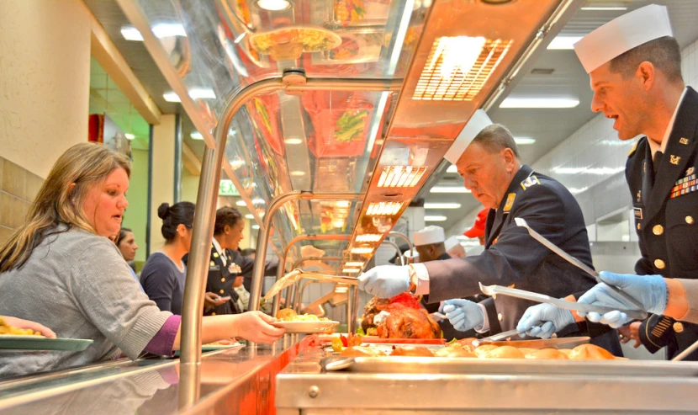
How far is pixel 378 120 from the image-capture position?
86.5 inches

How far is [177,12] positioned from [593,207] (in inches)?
377

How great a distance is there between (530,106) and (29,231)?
28.9 feet

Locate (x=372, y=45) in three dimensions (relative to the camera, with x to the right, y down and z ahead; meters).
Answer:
(0.06, -0.38, 1.58)

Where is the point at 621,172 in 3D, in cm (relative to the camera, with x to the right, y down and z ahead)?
(352, -45, 859)

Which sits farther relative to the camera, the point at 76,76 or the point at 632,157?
the point at 76,76

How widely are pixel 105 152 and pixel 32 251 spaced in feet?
1.31

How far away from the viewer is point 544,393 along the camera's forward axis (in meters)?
0.92

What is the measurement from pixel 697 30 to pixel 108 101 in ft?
22.7

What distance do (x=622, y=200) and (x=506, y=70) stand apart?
7.93 metres

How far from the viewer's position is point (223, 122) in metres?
1.60

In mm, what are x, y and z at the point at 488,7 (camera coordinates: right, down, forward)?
(212, -303, 1011)

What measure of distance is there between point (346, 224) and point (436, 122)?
2434mm

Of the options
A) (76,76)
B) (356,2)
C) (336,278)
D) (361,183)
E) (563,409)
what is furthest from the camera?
(76,76)

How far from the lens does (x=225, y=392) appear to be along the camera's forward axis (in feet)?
3.19

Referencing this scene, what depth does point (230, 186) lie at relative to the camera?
12.8 metres

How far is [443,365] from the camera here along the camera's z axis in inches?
37.8

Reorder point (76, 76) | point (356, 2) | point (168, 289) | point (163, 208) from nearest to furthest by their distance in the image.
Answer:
point (356, 2)
point (168, 289)
point (163, 208)
point (76, 76)

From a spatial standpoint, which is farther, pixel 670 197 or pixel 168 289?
pixel 168 289

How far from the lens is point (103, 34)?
665cm

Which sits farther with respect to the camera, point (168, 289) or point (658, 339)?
point (168, 289)

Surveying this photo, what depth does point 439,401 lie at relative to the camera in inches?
36.1

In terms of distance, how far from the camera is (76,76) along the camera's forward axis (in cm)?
540
